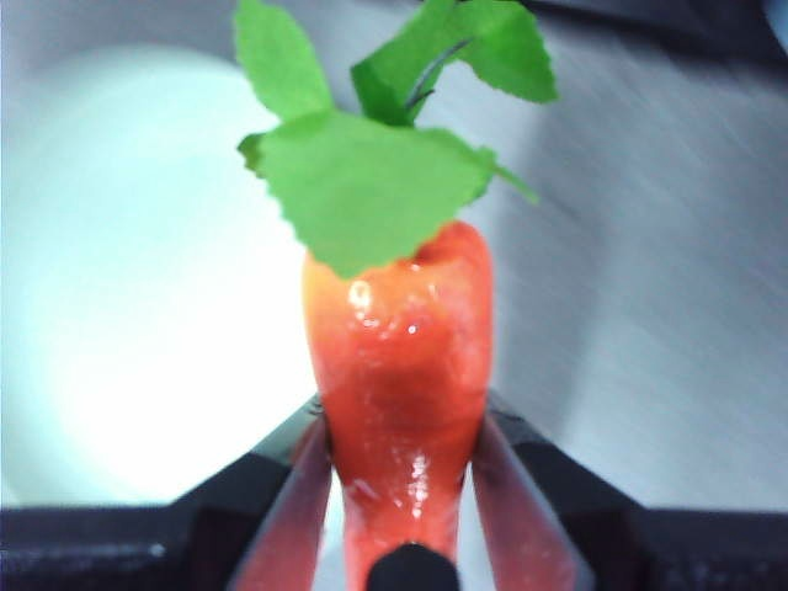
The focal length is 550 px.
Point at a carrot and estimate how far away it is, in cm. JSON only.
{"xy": [400, 333], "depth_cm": 9.4}
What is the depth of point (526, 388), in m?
0.214
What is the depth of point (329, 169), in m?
0.088
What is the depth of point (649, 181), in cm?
20.8
